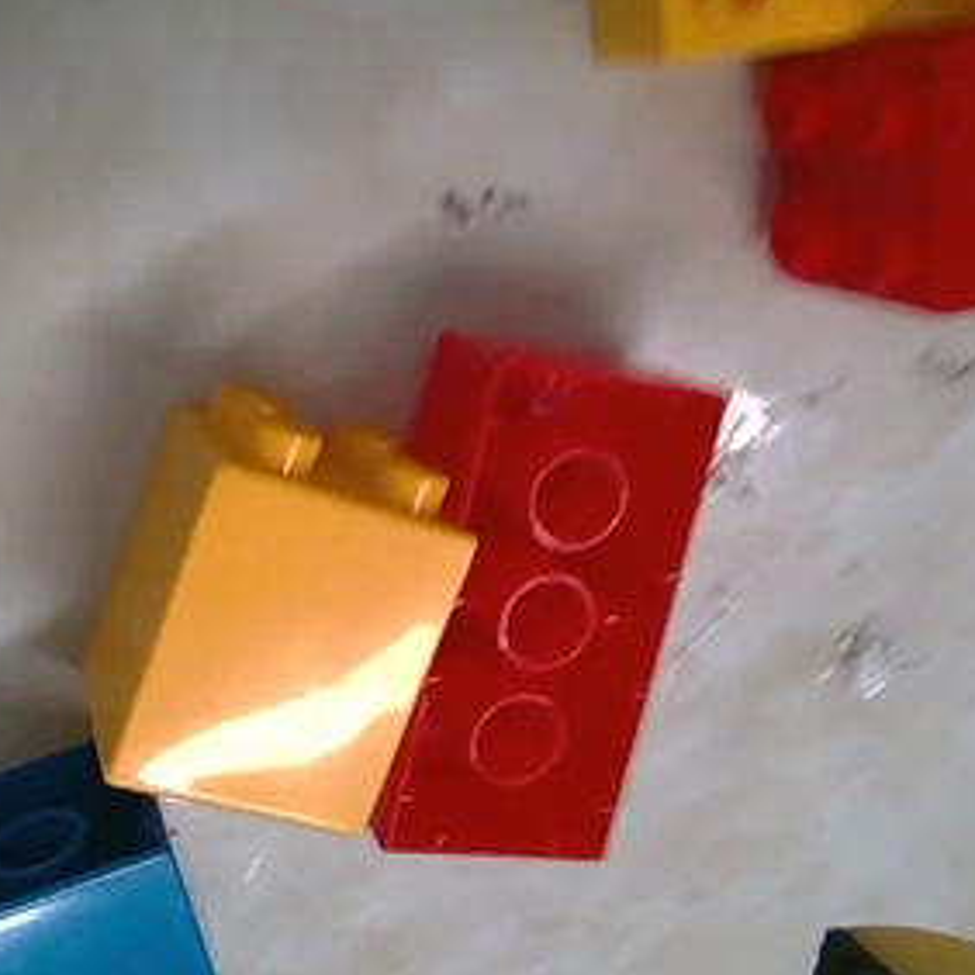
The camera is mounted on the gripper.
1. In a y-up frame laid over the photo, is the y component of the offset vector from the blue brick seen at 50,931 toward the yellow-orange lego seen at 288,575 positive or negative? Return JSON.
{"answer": "positive"}
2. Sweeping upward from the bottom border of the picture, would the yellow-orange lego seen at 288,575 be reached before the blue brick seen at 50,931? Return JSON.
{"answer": "no"}
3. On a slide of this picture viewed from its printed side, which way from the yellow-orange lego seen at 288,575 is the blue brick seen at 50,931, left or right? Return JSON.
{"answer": "left"}
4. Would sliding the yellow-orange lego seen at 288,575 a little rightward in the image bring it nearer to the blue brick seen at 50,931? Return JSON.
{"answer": "no"}
